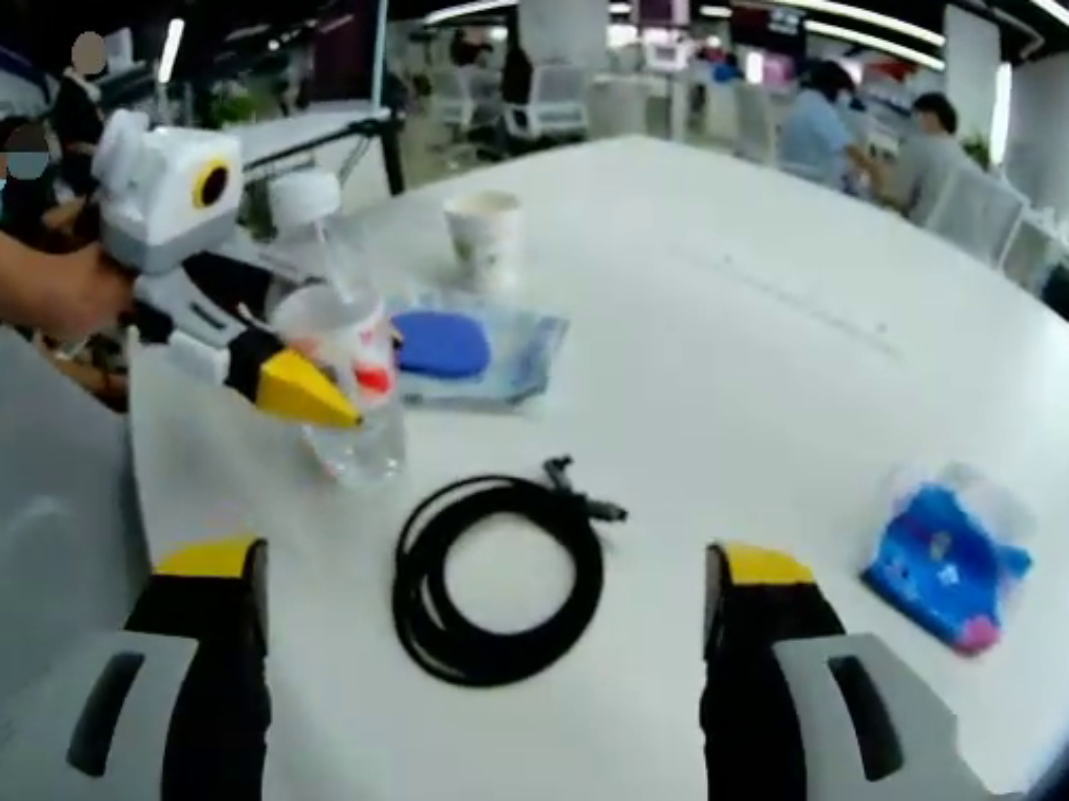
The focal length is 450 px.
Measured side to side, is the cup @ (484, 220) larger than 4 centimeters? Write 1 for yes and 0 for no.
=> 1
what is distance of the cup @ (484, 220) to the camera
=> 37.5 centimeters
